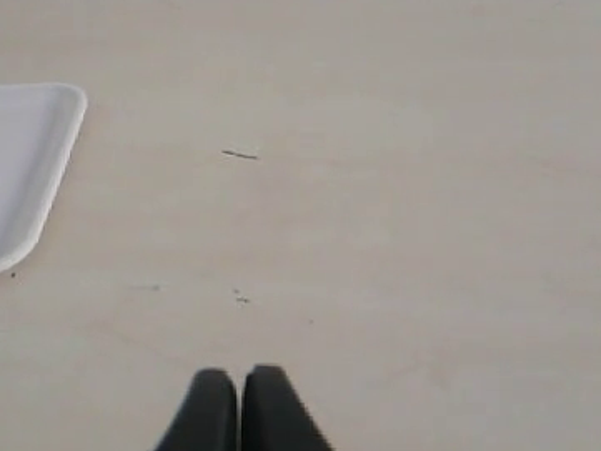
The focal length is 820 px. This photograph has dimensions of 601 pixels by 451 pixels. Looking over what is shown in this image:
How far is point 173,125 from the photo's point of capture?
1.665ft

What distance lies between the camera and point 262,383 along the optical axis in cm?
11.3

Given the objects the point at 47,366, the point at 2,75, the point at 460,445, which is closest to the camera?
the point at 460,445

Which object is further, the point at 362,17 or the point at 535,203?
the point at 362,17

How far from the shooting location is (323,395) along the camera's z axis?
1.103ft

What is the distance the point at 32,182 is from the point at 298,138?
0.515 feet

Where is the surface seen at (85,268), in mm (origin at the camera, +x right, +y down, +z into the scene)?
(-107, 22, 405)

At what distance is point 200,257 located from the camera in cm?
40.7

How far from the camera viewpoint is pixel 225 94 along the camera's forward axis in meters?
0.535

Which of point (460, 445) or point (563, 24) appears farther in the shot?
point (563, 24)

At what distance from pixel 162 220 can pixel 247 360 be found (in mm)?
112

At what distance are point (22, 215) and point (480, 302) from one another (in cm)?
24.2

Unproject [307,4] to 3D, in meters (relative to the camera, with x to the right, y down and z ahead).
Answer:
(0.005, -0.172, 0.636)

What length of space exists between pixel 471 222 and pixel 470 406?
0.382 ft

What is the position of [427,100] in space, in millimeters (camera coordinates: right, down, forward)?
(78, -77, 512)

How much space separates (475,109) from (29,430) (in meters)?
0.315

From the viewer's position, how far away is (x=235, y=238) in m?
0.417

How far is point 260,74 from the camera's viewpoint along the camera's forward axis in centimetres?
55.2

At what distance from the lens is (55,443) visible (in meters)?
0.324

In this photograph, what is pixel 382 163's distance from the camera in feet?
1.516

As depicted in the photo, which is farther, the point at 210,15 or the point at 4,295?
the point at 210,15

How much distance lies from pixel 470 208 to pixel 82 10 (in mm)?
389

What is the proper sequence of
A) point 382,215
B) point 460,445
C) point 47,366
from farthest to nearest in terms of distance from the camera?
point 382,215
point 47,366
point 460,445
